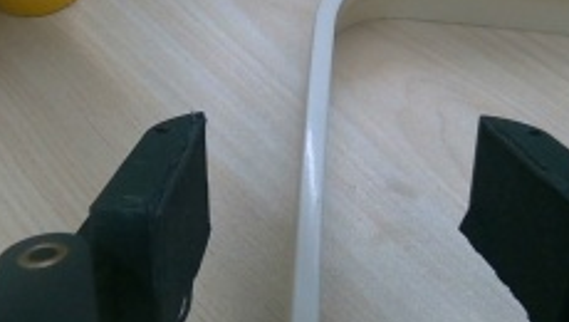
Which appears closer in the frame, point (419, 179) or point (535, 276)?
point (535, 276)

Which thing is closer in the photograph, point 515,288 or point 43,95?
point 515,288

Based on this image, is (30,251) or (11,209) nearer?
(30,251)

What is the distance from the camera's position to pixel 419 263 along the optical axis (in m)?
0.154

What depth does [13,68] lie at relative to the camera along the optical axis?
0.585 feet

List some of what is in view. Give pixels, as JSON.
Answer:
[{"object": "ring", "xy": [310, 191]}]

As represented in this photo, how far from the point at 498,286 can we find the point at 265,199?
7.0 centimetres

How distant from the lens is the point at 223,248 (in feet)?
0.502

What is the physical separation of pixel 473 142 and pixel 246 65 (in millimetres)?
80

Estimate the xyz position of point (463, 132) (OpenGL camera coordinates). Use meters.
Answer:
(0.059, 0.010, -0.176)

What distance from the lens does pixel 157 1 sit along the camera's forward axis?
7.73 inches

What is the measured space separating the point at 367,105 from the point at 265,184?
1.77 inches

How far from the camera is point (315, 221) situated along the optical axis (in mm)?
129

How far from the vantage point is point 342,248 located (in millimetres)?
155

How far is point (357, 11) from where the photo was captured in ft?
0.625

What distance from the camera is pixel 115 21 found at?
190mm

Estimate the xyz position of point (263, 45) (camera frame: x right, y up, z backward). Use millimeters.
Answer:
(-7, 41, -189)

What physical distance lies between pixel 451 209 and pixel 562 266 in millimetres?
91
